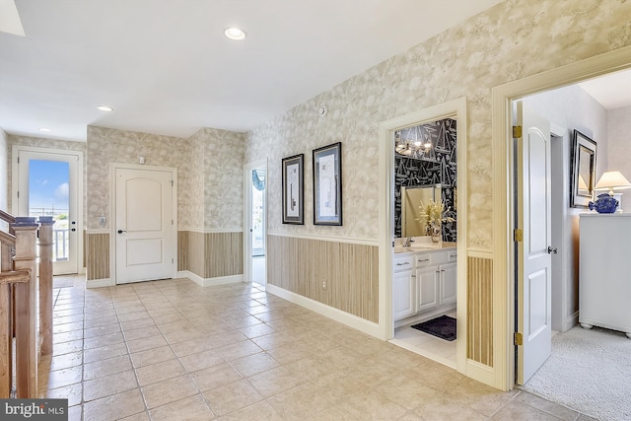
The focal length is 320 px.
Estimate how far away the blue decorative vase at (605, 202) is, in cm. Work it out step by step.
Endpoints: (588, 203), (619, 203)
Real size ≈ 32.2 cm
Size in pixels = 619 - 588 = 31 px
Depth = focal length * real size / size in pixels = 320 * 32.2 / 31 = 332.4 cm
